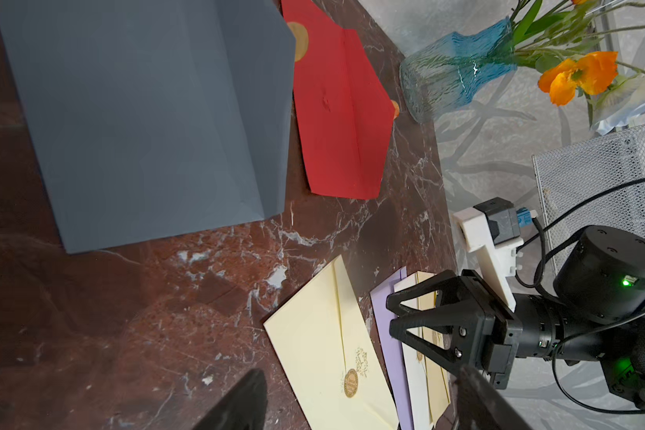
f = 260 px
In which lateral direction, left or right, does the cream envelope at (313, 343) sit relative to the gripper?
left
How far forward is the cream envelope, measured from the fingertips along where the gripper points, in inches? A rough figure will do. Number only.
4
